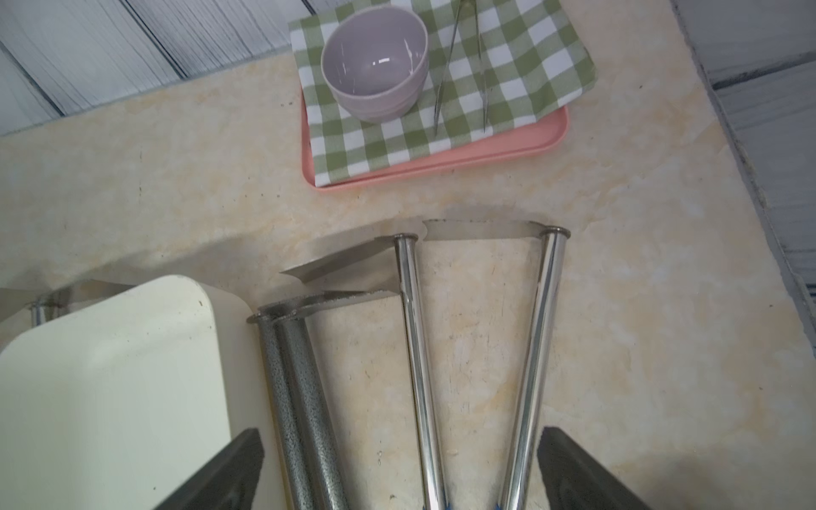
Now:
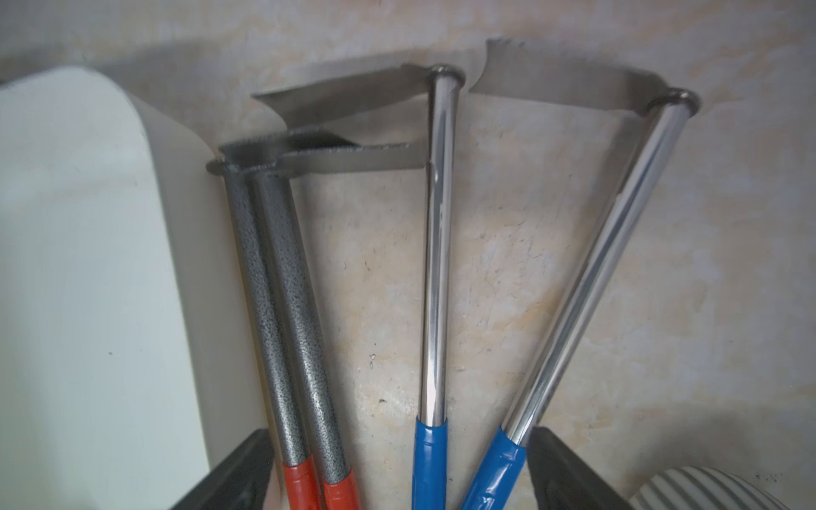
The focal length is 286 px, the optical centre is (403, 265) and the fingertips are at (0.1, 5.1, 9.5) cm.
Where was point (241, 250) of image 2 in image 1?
[270, 378]
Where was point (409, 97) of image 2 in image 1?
[383, 250]
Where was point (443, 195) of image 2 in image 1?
[414, 313]
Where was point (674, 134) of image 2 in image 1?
[560, 251]
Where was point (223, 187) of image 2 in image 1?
[257, 332]
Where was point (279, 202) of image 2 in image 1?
[299, 337]
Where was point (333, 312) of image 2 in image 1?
[343, 418]
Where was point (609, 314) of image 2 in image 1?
[562, 384]
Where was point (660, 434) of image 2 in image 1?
[640, 488]
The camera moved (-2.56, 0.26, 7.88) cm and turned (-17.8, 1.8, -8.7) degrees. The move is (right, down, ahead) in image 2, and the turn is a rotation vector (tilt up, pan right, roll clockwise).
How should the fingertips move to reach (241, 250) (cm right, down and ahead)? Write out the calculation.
Same point in image 1: (270, 378)
Lens distortion: small
With the camera's turn undone = (270, 378) rotated by (17.8, -1.8, 8.7) degrees = (259, 264)
Disparity in x = 259 − 241 = 18 px
Pixels from centre = 259 − 403 = -144 px
Depth = (focal length × move right − pixels from centre × move ahead) / disparity = (286 × (-2.56) − (-144) × 7.88) / 18 = (-732.16 − (-1134.72)) / 18 = 402.56 / 18 = 22.4 cm
Right of the camera = (x − centre x) × depth / focal length = (241 − 403) × 22.4 / 286 = -12.7 cm
Down from the camera = (y − centre y) × depth / focal length = (250 − 265) × 22.4 / 286 = -1.2 cm
From the fingertips = (right, down, depth) − fingertips = (-12.7, -1.2, 22.4) − (0.1, 5.1, 9.5) = (-12.8, -6.3, 12.9) cm
If I closed now, would that point be between the fingertips? no
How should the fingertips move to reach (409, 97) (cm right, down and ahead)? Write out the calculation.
Same point in image 1: (383, 250)
Lens distortion: small, but non-square pixels can throw off triangulation
Estimated depth ≈ 21.7 cm
Right of the camera ≈ 0.4 cm
Down from the camera ≈ -11.9 cm
From the fingertips = (right, down, depth) − fingertips = (0.4, -11.9, 21.7) − (0.1, 5.1, 9.5) = (0.3, -17.0, 12.2) cm
If I closed now, would that point be between the fingertips? no
